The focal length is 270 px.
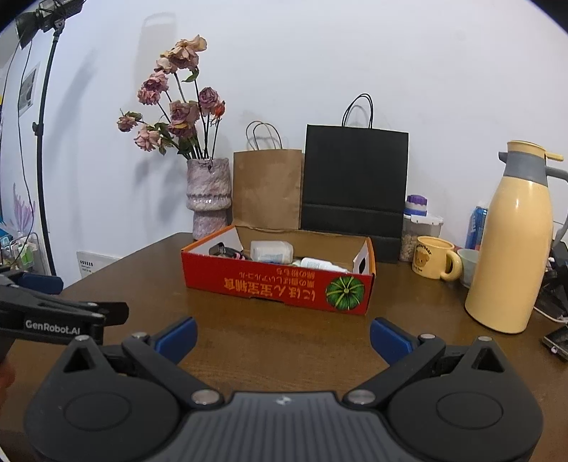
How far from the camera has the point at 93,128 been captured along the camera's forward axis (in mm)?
923

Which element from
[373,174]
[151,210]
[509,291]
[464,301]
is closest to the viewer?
[509,291]

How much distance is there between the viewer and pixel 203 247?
52.3cm

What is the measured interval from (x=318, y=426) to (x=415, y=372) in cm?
3.6

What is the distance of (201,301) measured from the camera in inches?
16.77

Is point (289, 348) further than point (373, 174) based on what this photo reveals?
No

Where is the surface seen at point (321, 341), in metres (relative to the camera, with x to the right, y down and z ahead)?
(0.050, 0.147, 0.333)

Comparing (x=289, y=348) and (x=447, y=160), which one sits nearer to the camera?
(x=289, y=348)

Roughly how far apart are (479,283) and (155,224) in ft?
3.361

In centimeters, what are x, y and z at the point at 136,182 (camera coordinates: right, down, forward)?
(-58.5, -20.6, 92.8)

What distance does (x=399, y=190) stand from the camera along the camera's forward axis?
601 mm

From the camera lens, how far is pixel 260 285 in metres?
0.427

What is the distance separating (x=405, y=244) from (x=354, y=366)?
1.458 feet

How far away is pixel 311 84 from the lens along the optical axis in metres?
0.702

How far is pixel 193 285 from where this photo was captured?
46.8cm

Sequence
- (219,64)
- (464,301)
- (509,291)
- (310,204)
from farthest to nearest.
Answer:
(219,64), (310,204), (464,301), (509,291)

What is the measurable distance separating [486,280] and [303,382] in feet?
1.126

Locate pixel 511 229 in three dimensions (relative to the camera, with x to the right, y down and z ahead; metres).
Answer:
(0.357, -0.014, 0.304)

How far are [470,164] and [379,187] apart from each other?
13.53 inches

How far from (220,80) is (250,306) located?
2.396 feet

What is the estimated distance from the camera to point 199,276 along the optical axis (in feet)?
1.501

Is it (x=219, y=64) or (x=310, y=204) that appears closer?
(x=310, y=204)

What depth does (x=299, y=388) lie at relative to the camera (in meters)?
0.247
